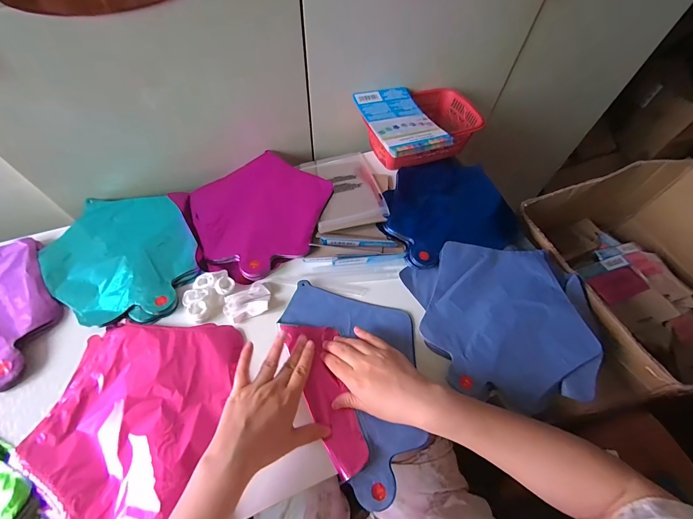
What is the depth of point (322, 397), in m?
0.378
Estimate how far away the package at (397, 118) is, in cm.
53.6
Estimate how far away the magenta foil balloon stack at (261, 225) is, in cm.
51.3
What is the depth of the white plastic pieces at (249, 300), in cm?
43.1
